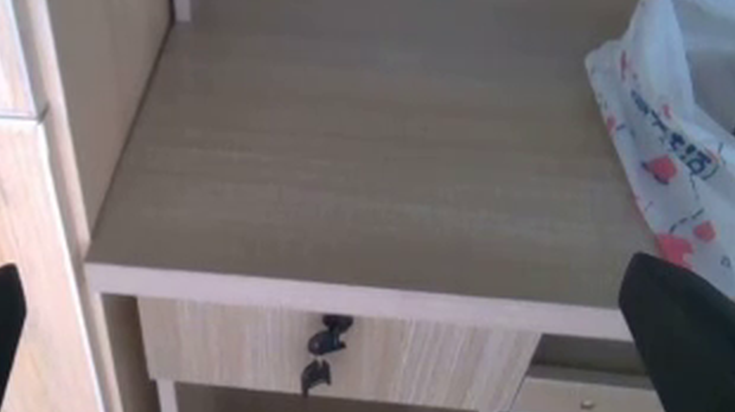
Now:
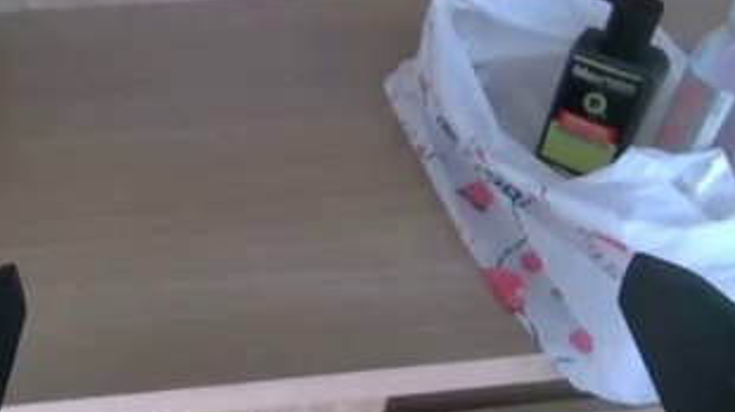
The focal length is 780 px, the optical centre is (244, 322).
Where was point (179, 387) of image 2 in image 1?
[354, 284]
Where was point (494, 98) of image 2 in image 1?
[694, 75]
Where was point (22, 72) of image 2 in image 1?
[247, 8]
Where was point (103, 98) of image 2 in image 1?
[316, 39]
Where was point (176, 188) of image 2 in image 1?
[373, 123]
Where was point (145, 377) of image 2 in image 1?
[326, 271]
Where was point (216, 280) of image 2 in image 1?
[399, 205]
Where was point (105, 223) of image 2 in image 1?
[306, 143]
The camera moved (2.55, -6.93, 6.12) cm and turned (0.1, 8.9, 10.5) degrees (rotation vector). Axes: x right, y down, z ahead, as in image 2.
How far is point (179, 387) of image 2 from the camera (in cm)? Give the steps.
In image 1: (354, 284)
Lens distortion: small
Corrected for the turn = (354, 284) rotated by (-0.1, -8.9, -10.5) degrees = (224, 277)
Disparity in y = 277 - 387 = -110 px
Pixels from centre = 277 - 322 = -45 px
Depth = (focal length * move down - pixels from centre * move ahead) / disparity = (780 * (-6.93) - (-45) * 6.12) / (-110) = (-5405.4 - (-275.4)) / (-110) = -5130 / (-110) = 46.6 cm
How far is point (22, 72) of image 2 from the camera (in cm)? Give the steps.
In image 1: (247, 8)
Lens distortion: small
Corrected for the turn = (247, 8) rotated by (-0.1, -8.9, -10.5) degrees = (67, 20)
Disparity in y = 20 - 72 = -52 px
Pixels from centre = 20 - 322 = -302 px
Depth = (focal length * move down - pixels from centre * move ahead) / disparity = (780 * (-6.93) - (-302) * 6.12) / (-52) = (-5405.4 - (-1848.24)) / (-52) = -3557.16 / (-52) = 68.4 cm
